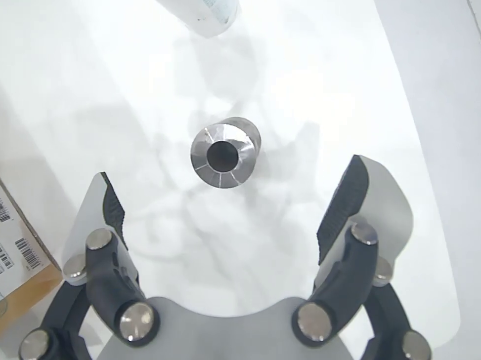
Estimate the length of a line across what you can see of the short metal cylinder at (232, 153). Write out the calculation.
Actual size ≈ 3.6 cm
Edges: (193, 141), (256, 161)
Apparent size = √((256 − 193)² + (161 − 141)²) = 66 px
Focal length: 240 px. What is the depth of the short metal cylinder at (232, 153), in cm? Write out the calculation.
Distance = focal length × actual size ÷ apparent size = 240 × 3.6 ÷ 66 = 13.1 cm
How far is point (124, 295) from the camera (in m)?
0.063
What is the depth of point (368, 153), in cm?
16.1
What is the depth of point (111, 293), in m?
0.064
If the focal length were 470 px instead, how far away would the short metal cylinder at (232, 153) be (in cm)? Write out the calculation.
Distance = focal length × actual size ÷ apparent size = 470 × 3.6 ÷ 66 = 25.6 cm
